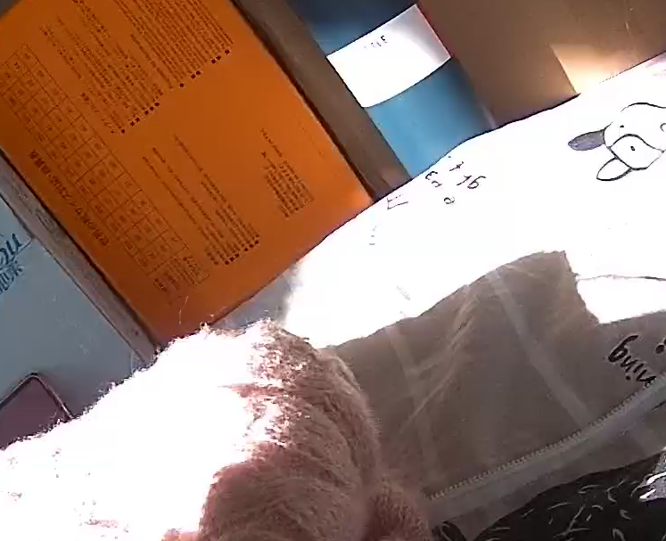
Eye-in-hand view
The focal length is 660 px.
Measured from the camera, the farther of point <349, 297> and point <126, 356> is point <126, 356>.
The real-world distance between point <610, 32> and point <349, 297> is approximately 0.295 m.
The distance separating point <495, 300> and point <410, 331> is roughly 0.037 m.
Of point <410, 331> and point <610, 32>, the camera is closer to point <410, 331>.
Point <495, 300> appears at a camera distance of 0.244 m.
